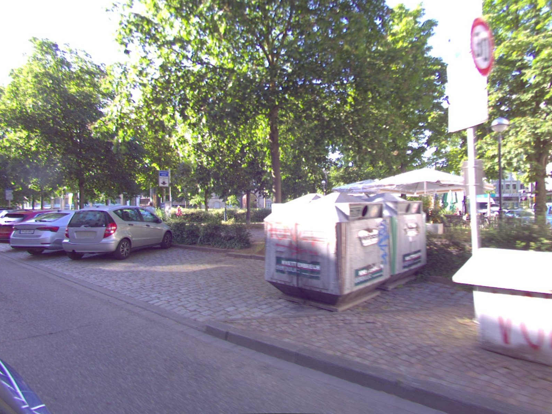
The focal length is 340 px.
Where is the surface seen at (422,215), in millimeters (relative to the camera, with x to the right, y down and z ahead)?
(2741, 156, 6373)

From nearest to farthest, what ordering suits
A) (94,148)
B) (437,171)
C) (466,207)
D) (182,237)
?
(182,237) < (437,171) < (94,148) < (466,207)

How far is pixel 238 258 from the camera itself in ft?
32.1

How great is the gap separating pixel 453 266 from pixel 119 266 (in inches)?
327

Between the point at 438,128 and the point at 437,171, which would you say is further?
the point at 438,128

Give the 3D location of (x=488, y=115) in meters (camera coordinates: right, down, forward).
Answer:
(2.35, -0.98, 3.75)

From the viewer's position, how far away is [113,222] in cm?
999

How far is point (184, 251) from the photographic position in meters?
12.5

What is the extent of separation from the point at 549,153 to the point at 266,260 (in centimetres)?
1418

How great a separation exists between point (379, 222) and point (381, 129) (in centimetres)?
402

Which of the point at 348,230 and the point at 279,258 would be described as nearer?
the point at 348,230

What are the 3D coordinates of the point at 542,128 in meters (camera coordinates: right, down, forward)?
(9.88, -2.83, 12.55)

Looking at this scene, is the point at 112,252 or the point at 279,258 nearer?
the point at 279,258

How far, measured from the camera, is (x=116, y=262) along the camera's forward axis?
10.1 metres

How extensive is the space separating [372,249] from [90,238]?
825 cm

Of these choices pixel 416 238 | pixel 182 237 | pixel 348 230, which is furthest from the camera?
pixel 182 237

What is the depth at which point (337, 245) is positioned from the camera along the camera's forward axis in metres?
4.52

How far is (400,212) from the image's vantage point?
580 cm

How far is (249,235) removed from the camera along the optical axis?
11.0 meters

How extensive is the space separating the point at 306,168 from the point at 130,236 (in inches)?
249

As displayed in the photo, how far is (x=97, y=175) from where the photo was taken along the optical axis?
19.4 metres

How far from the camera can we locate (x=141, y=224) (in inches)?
439

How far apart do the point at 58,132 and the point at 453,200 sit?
25663 mm
